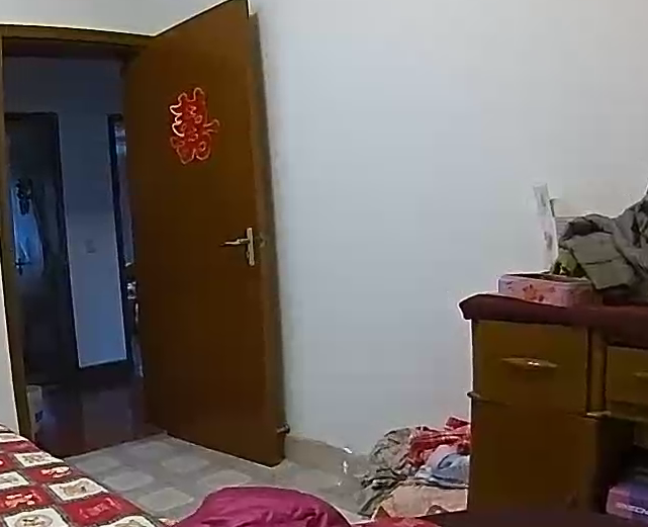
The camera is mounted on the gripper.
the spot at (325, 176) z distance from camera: 2.38 m
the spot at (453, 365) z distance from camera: 2.01 m
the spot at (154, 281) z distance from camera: 3.07 m
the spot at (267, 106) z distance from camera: 2.59 m
